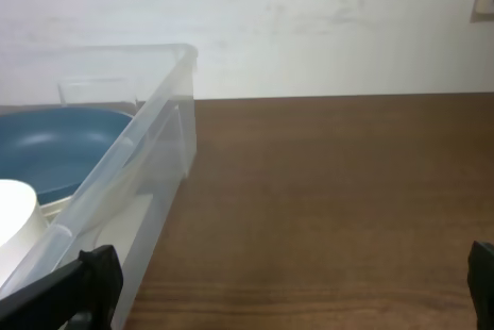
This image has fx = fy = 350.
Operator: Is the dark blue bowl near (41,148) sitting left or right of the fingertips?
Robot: left
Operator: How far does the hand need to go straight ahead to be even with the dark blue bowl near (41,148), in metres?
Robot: roughly 0.291 m
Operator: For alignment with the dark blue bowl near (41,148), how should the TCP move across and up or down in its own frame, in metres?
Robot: left 0.293 m, then down 0.110 m
